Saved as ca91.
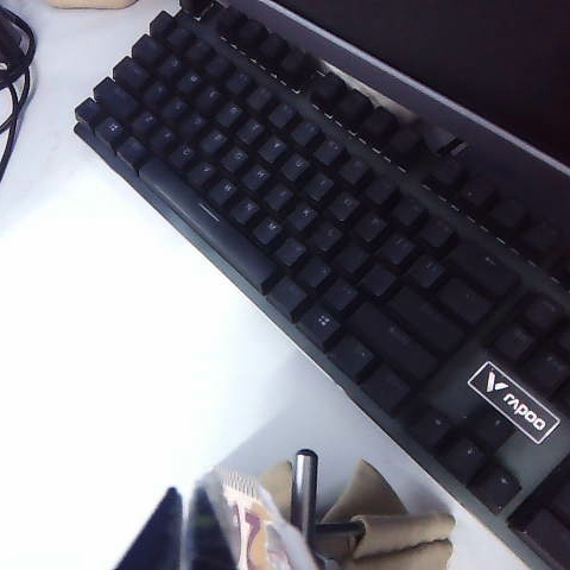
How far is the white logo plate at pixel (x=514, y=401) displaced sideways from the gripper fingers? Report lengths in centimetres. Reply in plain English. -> I'd say 14.0 cm to the right.
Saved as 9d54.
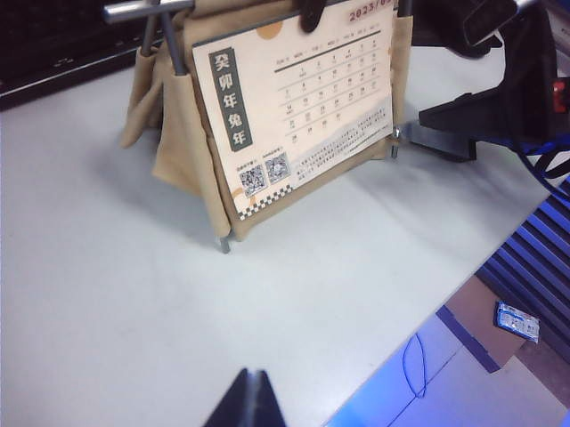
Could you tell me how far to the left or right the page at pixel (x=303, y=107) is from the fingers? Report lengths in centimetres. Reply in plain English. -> Estimate: 1.4 cm to the right.
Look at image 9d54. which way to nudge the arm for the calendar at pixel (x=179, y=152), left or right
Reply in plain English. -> For the calendar at pixel (x=179, y=152), it's left.
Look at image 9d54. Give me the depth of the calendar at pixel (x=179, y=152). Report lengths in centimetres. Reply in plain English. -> It's 25.0 cm away.
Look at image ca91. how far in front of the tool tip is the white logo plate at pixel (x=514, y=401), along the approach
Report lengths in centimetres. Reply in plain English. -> Approx. 13.4 cm.
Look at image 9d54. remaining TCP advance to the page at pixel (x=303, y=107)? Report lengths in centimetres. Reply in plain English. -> The page at pixel (x=303, y=107) is 21.1 cm ahead.
